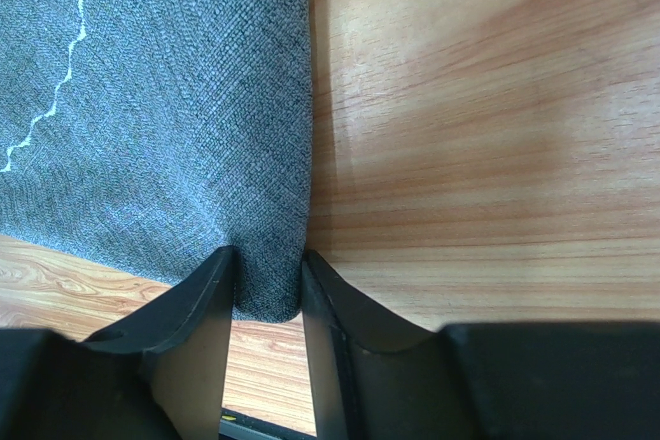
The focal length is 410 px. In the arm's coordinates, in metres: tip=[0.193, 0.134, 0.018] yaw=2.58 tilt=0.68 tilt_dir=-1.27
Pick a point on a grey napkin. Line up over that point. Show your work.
Grey napkin: pixel (130, 85)
Where the gripper would land: (268, 256)
Gap right in the picture ≈ -0.058 m
Gap up in the picture ≈ 0.057 m
Picture right, in the arm's axes = (cos(yaw), sin(yaw)) = (cos(2.58), sin(2.58)) = (-0.846, 0.533)
Picture up, in the arm's axes = (-sin(yaw), cos(yaw)) = (-0.533, -0.846)
Move = gap right * picture right + gap up * picture up = -0.058 * (-0.846, 0.533) + 0.057 * (-0.533, -0.846) = (0.019, -0.079) m
Target = tip + move = (0.193, 0.134) + (0.019, -0.079) = (0.212, 0.055) m
Length of the move = sqrt(0.019^2 + (-0.079)^2) = 0.081 m
Lined up before the move (within 0.02 m)? 0.081 >= 0.02, so no
